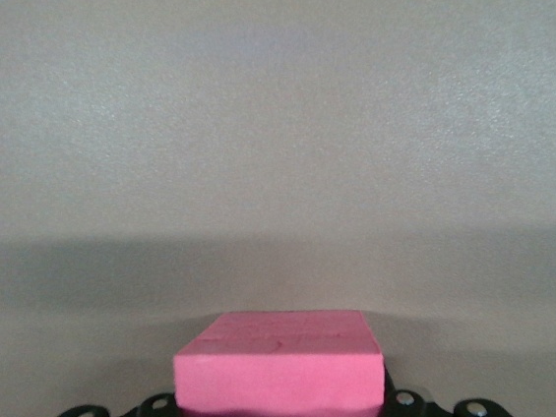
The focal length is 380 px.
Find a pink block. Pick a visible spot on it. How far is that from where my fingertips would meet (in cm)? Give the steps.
Where the fingertips would meet: at (292, 359), depth ≈ 16.4 cm
Pink block: at (272, 384), depth ≈ 10.5 cm
Ahead = object depth − fingertip depth = 10.5 − 16.4 = -5.9 cm
Right of the fingertips ≈ -0.2 cm
Down from the fingertips ≈ -1.5 cm
Distance = √(ahead² + right² + down²) = √((-5.9)² + (-0.2)² + (-1.5)²) = 6.1 cm
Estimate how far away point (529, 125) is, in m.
0.157
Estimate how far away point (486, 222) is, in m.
0.161
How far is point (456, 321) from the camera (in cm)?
16.5
